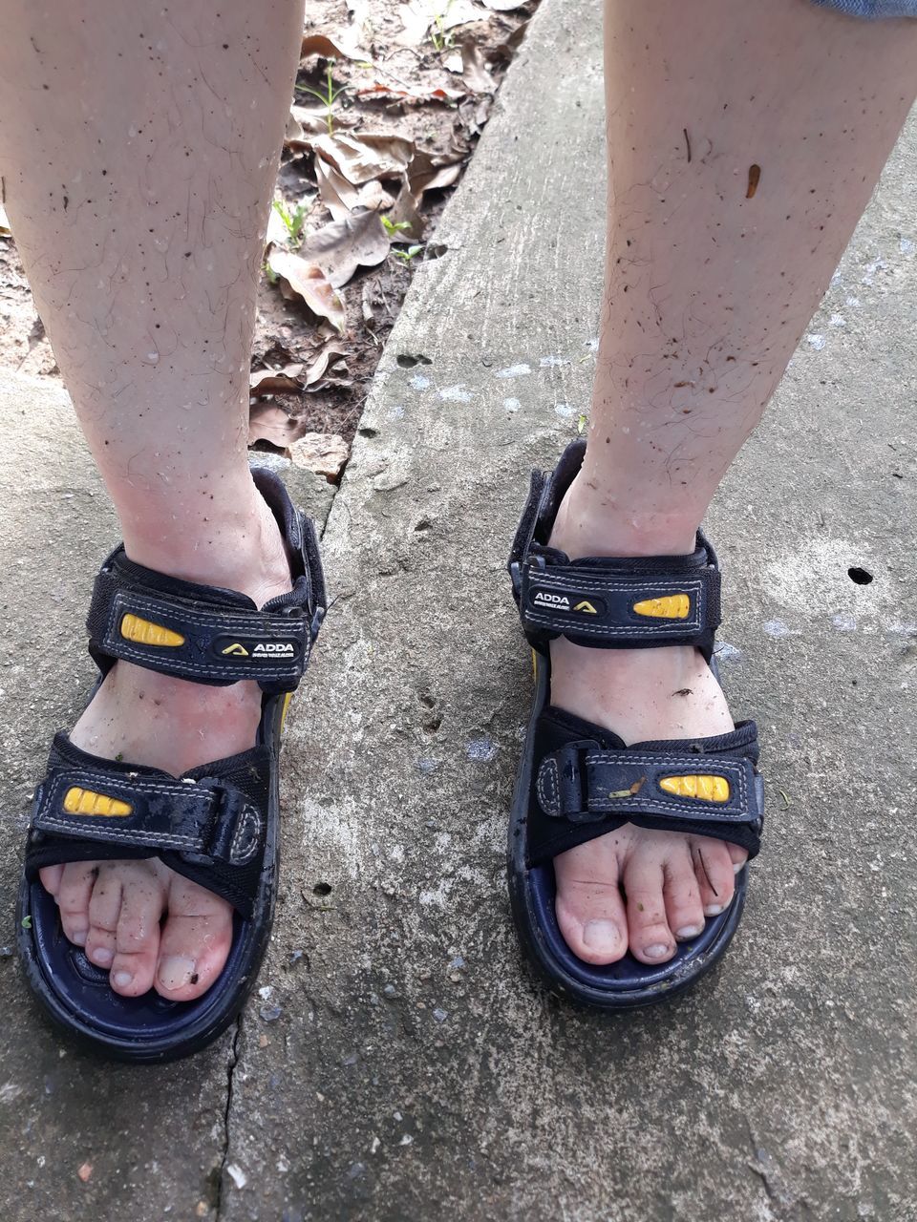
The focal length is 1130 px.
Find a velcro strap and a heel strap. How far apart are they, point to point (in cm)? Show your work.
Velcro strap: at (152, 814), depth ≈ 46.2 cm
Heel strap: at (212, 616), depth ≈ 47.3 cm
Gap in the image plane ≈ 8.4 cm
Depth gap = 47.3 − 46.2 = 1.1 cm
Total distance = √(gap in the image plane² + depth gap²) = √(8.4² + 1.1²) = 8.5 cm
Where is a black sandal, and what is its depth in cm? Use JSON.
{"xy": [164, 803], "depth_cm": 46.4}
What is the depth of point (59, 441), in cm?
65.8
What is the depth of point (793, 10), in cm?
36.0
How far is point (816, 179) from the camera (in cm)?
39.3
